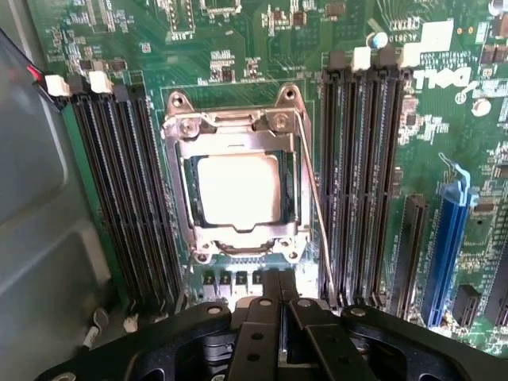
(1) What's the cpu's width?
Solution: 4.4cm.
